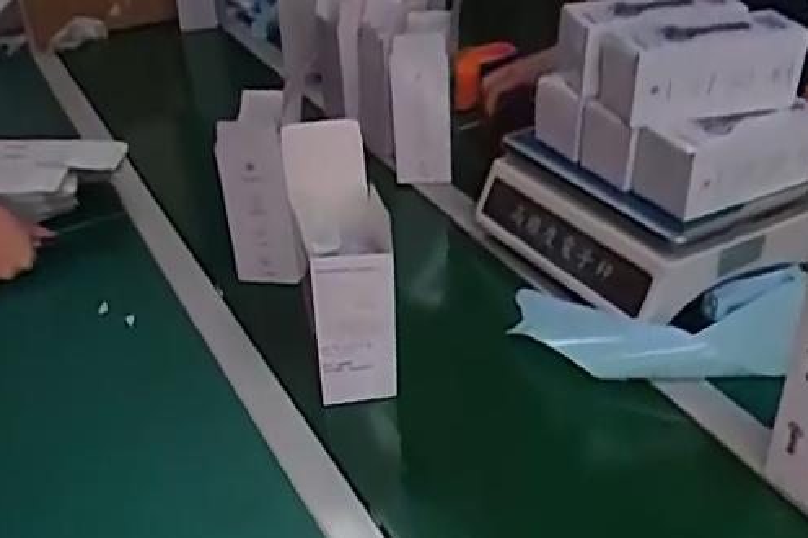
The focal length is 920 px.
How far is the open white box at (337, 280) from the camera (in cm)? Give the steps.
Opposite edges: (324, 120), (370, 400)
Actual size ~ 25.8 cm
Apparent size = sqrt((370 - 324)**2 + (400 - 120)**2) = 284 px
Distance = focal length * actual size / apparent size = 920 * 25.8 / 284 = 83.6 cm
